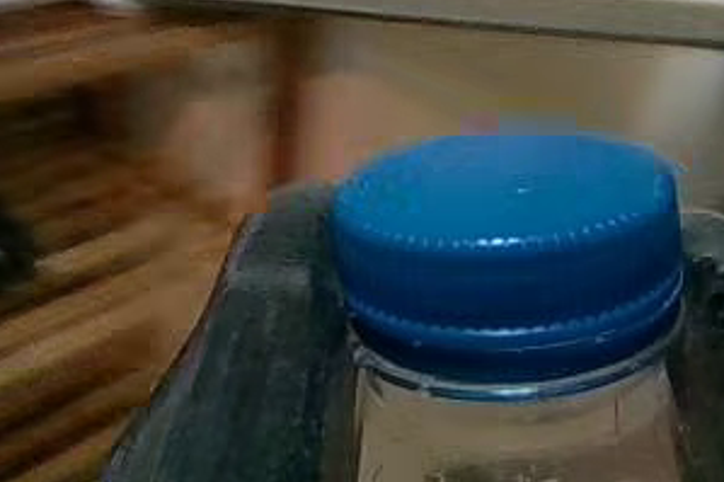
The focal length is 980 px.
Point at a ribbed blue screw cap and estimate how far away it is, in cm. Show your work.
Position in the image: (500, 257)
Endpoints: (337, 260), (681, 260)
Size in pixels = 681 - 337 = 344 px
Real size: about 2.6 cm
Distance from the camera = focal length * real size / size in pixels = 980 * 2.6 / 344 = 7.4 cm
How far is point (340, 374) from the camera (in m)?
0.07
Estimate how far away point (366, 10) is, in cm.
52.7
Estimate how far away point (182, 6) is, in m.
0.58
